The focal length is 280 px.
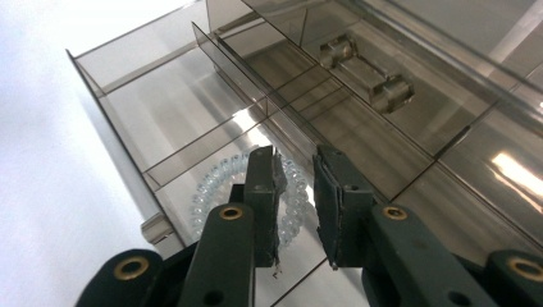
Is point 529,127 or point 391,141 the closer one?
point 529,127

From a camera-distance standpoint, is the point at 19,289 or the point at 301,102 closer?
the point at 19,289

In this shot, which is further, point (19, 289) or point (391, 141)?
point (391, 141)

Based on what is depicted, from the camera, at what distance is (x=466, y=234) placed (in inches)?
6.22

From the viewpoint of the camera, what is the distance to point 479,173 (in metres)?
0.085

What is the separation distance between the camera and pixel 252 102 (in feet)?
0.628

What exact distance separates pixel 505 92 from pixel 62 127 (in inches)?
8.94

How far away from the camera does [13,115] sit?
0.186 metres

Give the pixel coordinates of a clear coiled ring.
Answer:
(214, 186)

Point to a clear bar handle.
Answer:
[365, 70]

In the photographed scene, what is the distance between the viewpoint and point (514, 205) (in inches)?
3.22

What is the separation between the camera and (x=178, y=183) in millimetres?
166

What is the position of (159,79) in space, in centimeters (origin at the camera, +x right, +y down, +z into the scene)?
(-8.4, -5.5, 20.8)

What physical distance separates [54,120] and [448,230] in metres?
0.257

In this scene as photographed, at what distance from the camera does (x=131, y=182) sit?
6.49 inches

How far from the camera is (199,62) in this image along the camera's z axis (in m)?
0.219

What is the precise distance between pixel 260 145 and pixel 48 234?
127 millimetres

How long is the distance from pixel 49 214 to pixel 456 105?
197 millimetres

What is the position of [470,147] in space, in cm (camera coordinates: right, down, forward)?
(6.0, -0.2, 8.3)
